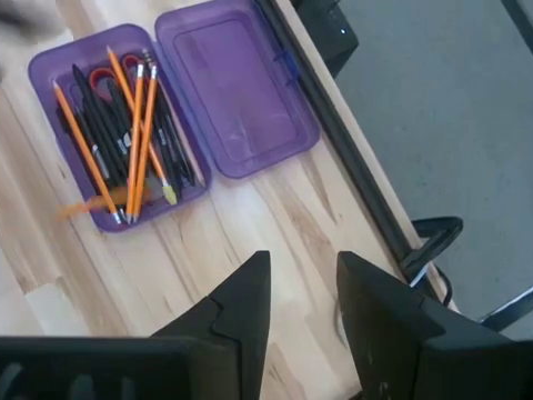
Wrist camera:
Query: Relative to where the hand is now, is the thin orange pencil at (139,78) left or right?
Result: left
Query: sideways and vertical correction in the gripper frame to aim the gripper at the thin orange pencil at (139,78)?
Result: 16.5 cm left, then 4.4 cm up.
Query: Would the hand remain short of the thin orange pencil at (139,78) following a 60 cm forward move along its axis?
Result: No.
